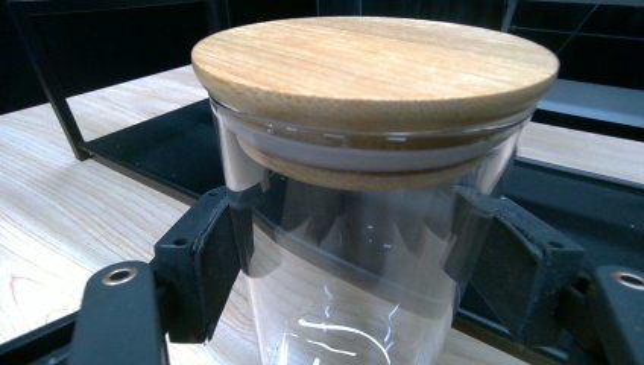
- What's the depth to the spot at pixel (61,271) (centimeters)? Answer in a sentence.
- It's 21.0 cm away.
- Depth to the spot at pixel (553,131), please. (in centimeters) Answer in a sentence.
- The depth is 40.8 cm.
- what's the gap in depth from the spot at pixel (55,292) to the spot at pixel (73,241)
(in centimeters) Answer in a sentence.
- It's 3.7 cm deeper.
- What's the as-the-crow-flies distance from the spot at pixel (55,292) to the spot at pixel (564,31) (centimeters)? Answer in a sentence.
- I get 206.5 cm.
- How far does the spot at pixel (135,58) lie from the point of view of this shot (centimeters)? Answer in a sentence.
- It's about 127.8 cm away.
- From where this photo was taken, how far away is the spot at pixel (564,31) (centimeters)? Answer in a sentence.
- I'd say 157.0 cm.
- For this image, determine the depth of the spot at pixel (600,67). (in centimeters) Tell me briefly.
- Somewhere near 157.1 cm.
